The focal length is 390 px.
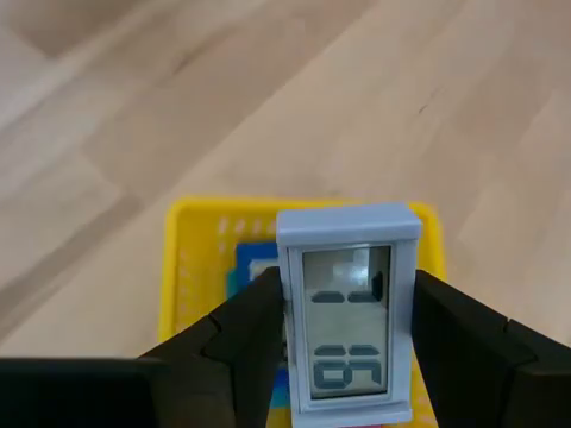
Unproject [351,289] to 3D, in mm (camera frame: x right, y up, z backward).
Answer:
(17, -19, -97)

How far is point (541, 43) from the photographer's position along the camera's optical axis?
289 millimetres

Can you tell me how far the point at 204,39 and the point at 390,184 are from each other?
0.14 meters

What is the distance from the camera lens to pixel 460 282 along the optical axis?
21.7 centimetres

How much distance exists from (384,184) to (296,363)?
0.481ft

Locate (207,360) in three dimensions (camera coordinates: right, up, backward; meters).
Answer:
(-0.012, -0.023, -0.060)

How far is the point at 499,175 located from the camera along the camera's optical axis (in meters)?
0.24

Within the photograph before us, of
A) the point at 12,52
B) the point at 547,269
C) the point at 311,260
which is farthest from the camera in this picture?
the point at 547,269

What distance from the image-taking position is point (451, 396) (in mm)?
74

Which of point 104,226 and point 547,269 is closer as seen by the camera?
point 104,226

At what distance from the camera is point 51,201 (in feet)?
0.62

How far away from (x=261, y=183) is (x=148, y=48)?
3.99 inches

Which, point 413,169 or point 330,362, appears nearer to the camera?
point 330,362

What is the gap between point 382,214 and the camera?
9.5 centimetres

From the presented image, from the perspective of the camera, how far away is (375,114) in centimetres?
23.9

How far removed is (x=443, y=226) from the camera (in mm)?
225

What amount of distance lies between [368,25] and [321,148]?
0.10 metres

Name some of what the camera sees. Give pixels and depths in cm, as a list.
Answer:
- pale blue-white block [347, 312]: 9.9 cm
- yellow tray [187, 243]: 14.6 cm
